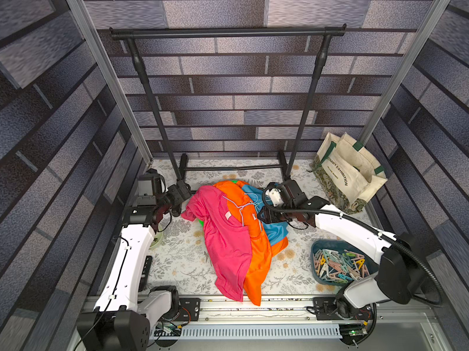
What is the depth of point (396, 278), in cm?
42.8
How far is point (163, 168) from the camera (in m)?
1.19
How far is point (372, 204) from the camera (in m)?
1.10
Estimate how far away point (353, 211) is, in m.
1.00
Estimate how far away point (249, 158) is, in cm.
124.7
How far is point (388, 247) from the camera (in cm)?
44.9
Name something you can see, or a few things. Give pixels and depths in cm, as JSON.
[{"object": "black clothes rack", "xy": [284, 168], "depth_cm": 115.1}, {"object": "cream canvas tote bag", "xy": [346, 173], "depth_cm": 92.6}]
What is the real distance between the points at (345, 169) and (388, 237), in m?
0.50
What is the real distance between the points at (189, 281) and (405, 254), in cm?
70.2
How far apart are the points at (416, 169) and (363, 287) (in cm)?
53.5
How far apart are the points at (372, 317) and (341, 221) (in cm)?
47.3
